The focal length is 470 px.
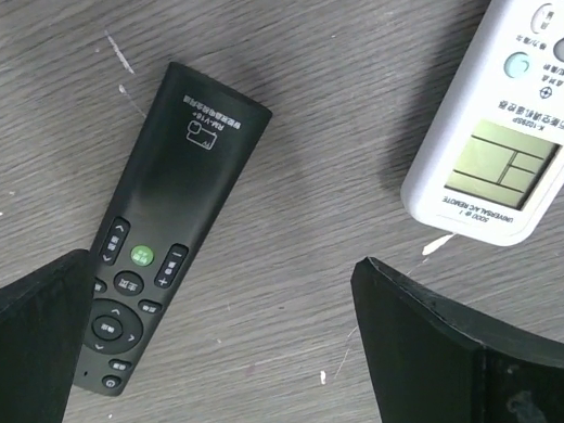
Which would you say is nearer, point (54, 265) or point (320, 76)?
point (54, 265)

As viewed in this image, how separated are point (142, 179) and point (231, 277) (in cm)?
6.1

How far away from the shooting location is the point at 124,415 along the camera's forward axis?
23.4cm

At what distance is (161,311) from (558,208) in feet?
0.55

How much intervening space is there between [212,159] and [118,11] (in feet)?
0.20

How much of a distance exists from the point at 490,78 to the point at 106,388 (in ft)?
0.66

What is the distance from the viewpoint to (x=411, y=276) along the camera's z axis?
20.9 centimetres

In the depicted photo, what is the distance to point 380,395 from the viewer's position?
12.8 centimetres

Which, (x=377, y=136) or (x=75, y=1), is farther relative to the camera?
(x=377, y=136)

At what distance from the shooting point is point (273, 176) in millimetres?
186

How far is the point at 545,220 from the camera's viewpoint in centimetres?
20.2

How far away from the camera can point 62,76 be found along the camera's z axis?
16.5 centimetres

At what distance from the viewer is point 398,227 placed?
0.20 m

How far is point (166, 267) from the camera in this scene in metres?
0.18

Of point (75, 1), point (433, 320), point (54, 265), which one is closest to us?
point (433, 320)

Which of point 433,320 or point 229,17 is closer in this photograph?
point 433,320

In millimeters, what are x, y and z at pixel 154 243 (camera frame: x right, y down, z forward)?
(-50, 13, 179)

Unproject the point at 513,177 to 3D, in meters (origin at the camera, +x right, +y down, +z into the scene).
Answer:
(0.079, -0.012, 0.170)

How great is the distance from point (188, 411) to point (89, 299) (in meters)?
0.12

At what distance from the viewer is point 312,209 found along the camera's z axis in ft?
0.64

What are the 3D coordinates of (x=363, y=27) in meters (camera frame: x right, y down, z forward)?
(0.028, -0.064, 0.166)

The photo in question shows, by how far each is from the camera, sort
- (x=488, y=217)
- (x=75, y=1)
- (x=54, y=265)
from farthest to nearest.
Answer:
1. (x=488, y=217)
2. (x=75, y=1)
3. (x=54, y=265)

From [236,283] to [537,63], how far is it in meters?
0.14
